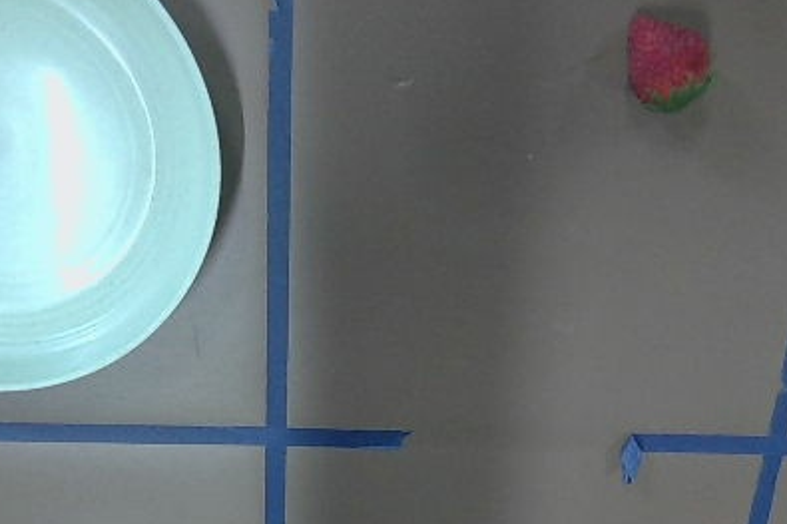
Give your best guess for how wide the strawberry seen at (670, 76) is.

3.0cm

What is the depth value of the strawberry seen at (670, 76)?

35.8cm

